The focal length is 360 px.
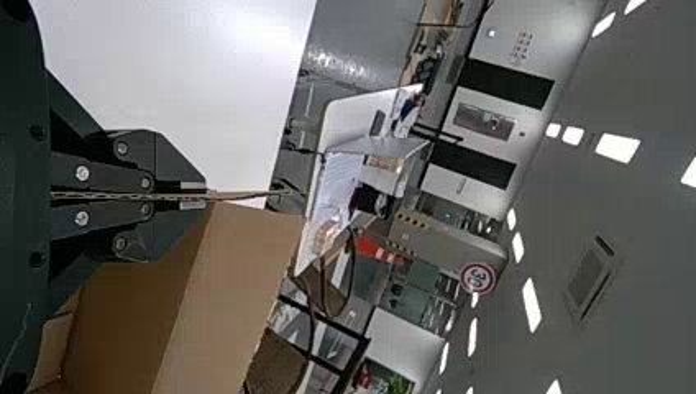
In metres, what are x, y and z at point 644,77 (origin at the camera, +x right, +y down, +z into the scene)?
(3.818, -1.523, 4.541)

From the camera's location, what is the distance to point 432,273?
10.80m

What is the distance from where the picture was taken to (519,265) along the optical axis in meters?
6.57

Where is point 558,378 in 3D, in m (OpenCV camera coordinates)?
(2.136, 1.858, 3.570)

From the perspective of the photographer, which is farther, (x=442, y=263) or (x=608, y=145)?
(x=442, y=263)

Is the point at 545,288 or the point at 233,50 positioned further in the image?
the point at 545,288

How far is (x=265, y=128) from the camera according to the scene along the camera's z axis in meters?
0.49

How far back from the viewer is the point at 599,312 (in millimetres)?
3324

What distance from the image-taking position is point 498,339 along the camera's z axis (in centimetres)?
597.6

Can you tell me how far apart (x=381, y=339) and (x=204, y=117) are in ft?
36.16

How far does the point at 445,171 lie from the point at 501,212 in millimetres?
1946

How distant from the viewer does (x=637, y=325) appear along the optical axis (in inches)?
107.95

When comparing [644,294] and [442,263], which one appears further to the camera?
[442,263]

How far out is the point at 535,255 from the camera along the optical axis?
5.88 metres

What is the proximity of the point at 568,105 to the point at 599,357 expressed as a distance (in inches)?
255.75

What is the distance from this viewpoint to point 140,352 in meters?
0.25

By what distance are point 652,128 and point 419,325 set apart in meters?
8.66

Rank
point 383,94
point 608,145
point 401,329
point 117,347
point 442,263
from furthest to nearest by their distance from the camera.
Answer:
point 401,329
point 442,263
point 608,145
point 383,94
point 117,347

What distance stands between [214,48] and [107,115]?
0.13 m

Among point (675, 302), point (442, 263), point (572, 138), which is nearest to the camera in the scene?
point (675, 302)

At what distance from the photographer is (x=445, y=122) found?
33.191ft

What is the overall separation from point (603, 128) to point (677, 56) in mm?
1406

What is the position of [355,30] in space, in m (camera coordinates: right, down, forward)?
(0.057, -1.352, 2.890)
